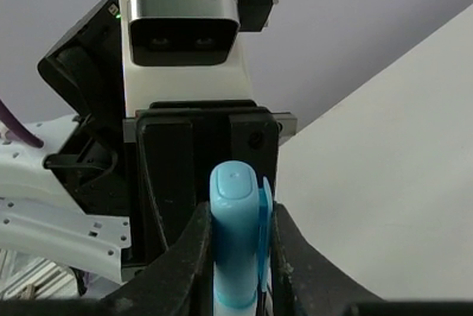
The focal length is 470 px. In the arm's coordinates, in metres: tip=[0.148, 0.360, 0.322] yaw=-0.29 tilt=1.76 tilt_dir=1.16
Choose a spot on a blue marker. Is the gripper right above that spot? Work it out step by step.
Blue marker: pixel (241, 204)
Where the gripper would land: below the picture
Gap right in the picture: about 0.008 m
Gap up in the picture: about -0.013 m (measured in the arm's xy plane; from this camera angle, the point appears above the landing spot)
Picture right, in the arm's axes = (cos(yaw), sin(yaw)) = (cos(-0.29), sin(-0.29)) = (0.958, -0.286)
Picture up, in the arm's axes = (-sin(yaw), cos(yaw)) = (0.286, 0.958)
Move = gap right * picture right + gap up * picture up = 0.008 * (0.958, -0.286) + (-0.013) * (0.286, 0.958) = (0.004, -0.015) m
Goal = tip + move = (0.148, 0.360) + (0.004, -0.015) = (0.152, 0.345) m
Distance to move = sqrt(0.004^2 + (-0.015)^2) = 0.016 m
Lined up (within 0.02 m)? 0.016 < 0.02, so yes
